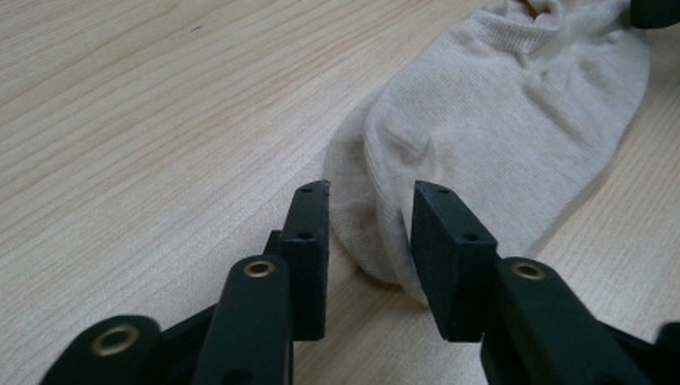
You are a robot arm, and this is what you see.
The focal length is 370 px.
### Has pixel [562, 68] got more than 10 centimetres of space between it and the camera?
Yes

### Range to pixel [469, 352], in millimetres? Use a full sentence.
Looking through the camera, pixel [469, 352] is about 118 millimetres away.

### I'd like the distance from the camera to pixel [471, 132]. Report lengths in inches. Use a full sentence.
Measured from the camera, pixel [471, 132] is 5.7 inches away.

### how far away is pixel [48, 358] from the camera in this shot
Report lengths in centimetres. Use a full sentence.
The estimated depth of pixel [48, 358] from the camera is 10.9 centimetres.

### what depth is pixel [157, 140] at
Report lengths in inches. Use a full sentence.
The depth of pixel [157, 140] is 5.8 inches.

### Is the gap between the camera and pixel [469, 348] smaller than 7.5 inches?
Yes

